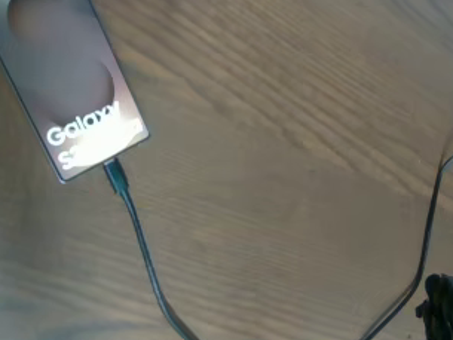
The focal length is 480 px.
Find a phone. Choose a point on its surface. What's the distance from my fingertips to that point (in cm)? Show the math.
Where the fingertips would meet: at (208, 302), depth ≈ 9.5 cm
Phone: at (31, 3), depth ≈ 33.3 cm
Forward = object depth - fingertip depth = 33.3 - 9.5 = 23.8 cm
Right of the fingertips ≈ -12.4 cm
Down from the fingertips ≈ -12.2 cm
Straight-line distance = √(forward² + right² + down²) = √(23.8² + (-12.4)² + (-12.2)²) = 29.5 cm
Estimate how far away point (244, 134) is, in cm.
43.6
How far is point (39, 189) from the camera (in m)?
0.341
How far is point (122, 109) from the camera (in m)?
0.365
